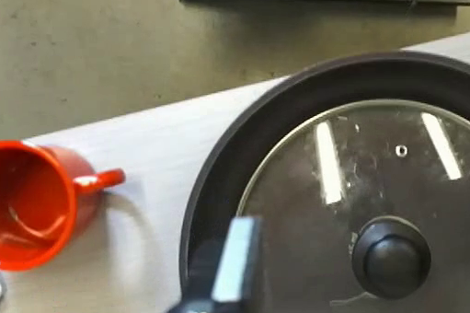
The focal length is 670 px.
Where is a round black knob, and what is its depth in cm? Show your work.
Position in the image: (393, 255)
Edge pixels: (391, 216), (391, 298)
Size in the image = 298 - 216 = 82 px
Physical size ≈ 6.3 cm
Distance = focal length × physical size / size in the image = 670 × 6.3 / 82 = 51.5 cm
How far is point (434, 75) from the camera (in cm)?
50.5
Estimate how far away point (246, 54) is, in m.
1.492
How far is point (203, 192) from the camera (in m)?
0.503
